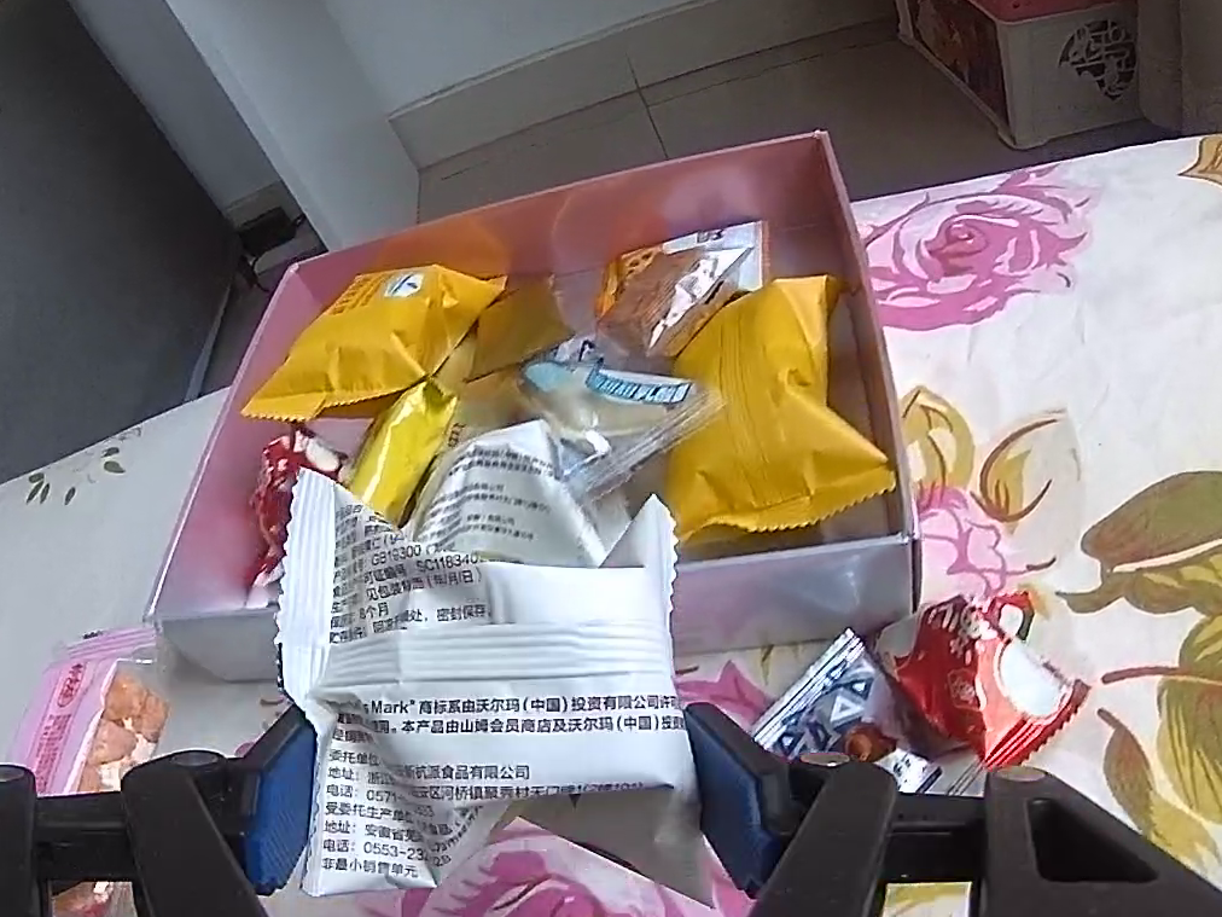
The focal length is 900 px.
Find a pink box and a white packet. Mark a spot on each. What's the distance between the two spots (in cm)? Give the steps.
Pink box: pixel (842, 575), depth ≈ 21.6 cm
White packet: pixel (452, 684), depth ≈ 12.2 cm
Difference in the image plane ≈ 9.2 cm
Depth difference = 21.6 - 12.2 = 9.4 cm
Straight-line distance = sqrt(difference in the image plane^2 + depth difference^2) = sqrt(9.2^2 + 9.4^2) = 13.2 cm
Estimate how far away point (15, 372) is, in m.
0.690
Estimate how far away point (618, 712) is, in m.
0.120
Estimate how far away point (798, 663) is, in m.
0.241
